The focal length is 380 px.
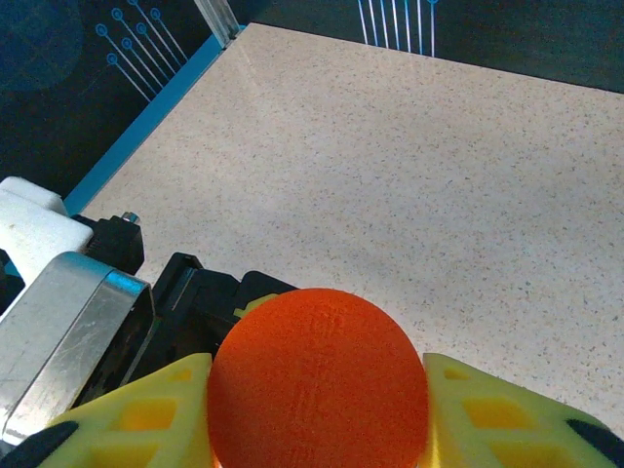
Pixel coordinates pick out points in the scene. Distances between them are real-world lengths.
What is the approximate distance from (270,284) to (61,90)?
618 millimetres

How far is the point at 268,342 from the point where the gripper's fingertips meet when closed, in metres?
0.020

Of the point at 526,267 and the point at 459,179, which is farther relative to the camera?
the point at 459,179

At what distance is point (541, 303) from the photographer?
352 mm

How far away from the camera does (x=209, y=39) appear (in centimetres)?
74.2

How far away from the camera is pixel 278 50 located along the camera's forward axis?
2.112ft

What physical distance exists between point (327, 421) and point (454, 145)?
44.3 centimetres

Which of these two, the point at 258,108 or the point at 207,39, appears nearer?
the point at 258,108

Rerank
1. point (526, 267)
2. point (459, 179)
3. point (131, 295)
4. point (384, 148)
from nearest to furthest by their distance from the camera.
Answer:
1. point (131, 295)
2. point (526, 267)
3. point (459, 179)
4. point (384, 148)

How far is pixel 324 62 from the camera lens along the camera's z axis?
1.950ft

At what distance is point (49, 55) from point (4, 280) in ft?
1.814

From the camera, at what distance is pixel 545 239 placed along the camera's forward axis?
37.6 cm

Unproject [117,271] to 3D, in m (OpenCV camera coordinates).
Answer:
(-0.049, 0.008, 0.096)

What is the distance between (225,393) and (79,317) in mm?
40

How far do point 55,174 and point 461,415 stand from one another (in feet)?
2.411

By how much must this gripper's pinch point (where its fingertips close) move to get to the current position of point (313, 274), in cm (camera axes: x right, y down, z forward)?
(-0.1, 0.7, 34.3)

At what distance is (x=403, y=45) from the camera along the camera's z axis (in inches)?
21.51

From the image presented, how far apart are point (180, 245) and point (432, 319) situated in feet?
1.099

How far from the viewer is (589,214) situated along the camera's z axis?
1.228 feet

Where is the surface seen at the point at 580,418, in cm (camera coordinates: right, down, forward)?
(4.5, 3.0, 6.3)

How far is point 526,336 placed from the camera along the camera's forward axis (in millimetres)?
343

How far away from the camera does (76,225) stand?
4.17 inches

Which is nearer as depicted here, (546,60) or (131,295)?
(131,295)

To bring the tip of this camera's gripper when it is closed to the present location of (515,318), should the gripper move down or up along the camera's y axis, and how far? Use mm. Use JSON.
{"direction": "down", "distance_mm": 40}

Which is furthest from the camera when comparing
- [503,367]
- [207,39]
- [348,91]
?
[207,39]

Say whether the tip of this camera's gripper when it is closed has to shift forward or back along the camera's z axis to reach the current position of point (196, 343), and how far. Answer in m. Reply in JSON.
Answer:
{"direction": "forward", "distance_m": 0.069}

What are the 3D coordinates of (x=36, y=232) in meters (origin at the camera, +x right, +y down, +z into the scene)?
(-0.075, -0.001, 0.103)
